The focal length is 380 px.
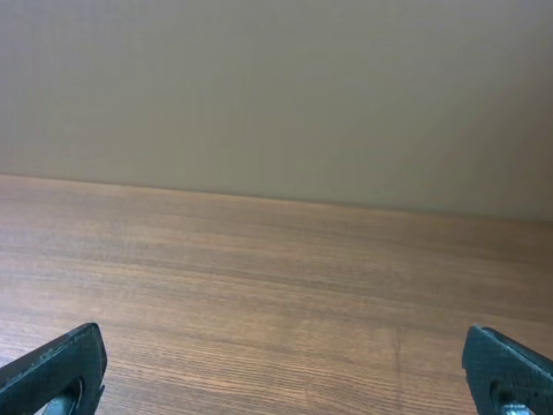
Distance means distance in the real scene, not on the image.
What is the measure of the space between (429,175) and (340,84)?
200mm

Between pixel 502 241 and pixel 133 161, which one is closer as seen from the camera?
pixel 502 241

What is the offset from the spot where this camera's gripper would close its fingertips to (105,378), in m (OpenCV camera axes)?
(-0.142, 0.104, 0.213)

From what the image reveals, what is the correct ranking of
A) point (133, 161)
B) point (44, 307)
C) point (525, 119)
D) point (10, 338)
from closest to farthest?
point (10, 338) → point (44, 307) → point (525, 119) → point (133, 161)

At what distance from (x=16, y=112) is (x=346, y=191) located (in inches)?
22.57

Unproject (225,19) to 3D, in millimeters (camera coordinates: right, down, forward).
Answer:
(-71, -263, 521)

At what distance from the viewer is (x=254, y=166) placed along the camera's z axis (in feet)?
2.041

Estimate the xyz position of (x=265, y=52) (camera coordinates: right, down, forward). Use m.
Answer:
(-0.015, -0.221, 0.533)

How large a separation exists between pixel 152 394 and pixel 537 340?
1.165 feet

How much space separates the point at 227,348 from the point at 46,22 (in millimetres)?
550

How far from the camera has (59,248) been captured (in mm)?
487

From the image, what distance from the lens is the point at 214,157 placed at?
0.626m

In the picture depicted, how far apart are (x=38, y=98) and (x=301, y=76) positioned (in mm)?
437

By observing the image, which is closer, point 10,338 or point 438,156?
point 10,338

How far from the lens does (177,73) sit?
569 mm

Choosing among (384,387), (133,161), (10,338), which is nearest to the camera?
(384,387)

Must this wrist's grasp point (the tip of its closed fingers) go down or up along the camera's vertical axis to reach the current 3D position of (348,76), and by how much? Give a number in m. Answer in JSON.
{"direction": "up", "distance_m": 0.222}

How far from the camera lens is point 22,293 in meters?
0.405

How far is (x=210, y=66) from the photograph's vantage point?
556 mm

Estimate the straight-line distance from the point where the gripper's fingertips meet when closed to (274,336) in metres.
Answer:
0.272

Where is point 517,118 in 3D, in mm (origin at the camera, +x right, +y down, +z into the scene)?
(346, -128, 516)

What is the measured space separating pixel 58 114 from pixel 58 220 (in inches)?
7.80

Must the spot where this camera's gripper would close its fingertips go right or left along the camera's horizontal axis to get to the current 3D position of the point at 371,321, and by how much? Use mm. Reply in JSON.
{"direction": "right", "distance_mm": 92}

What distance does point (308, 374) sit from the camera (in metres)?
0.314

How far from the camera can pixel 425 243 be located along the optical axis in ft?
1.683

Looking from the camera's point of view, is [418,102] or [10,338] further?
[418,102]

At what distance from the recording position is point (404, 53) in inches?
19.76
